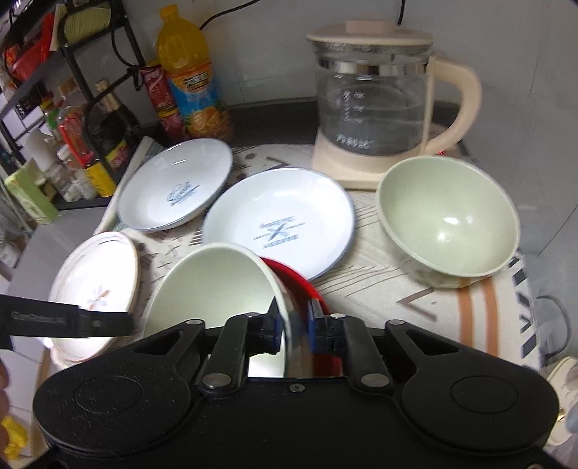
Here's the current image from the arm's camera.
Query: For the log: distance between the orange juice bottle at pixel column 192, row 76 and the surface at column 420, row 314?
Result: about 43.2 cm
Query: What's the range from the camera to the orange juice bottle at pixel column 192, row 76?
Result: about 32.9 cm
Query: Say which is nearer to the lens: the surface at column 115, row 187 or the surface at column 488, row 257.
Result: the surface at column 488, row 257
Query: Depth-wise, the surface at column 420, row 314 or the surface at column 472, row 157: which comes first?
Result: the surface at column 420, row 314
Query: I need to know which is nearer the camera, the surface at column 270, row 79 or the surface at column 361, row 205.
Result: the surface at column 361, row 205
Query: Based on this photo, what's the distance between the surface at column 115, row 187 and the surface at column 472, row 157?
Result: about 60.2 cm
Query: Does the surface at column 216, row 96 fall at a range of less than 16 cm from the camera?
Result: no
